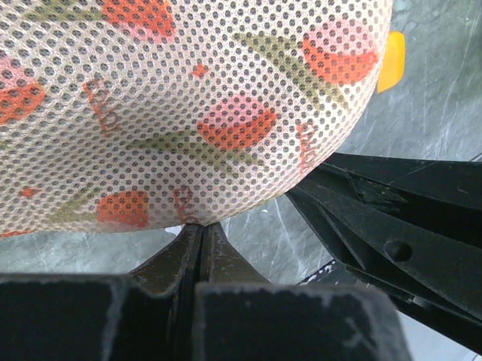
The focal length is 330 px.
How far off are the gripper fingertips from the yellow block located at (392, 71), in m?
~0.198 metres
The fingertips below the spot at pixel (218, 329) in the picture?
no
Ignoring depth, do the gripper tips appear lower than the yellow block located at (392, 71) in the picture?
yes
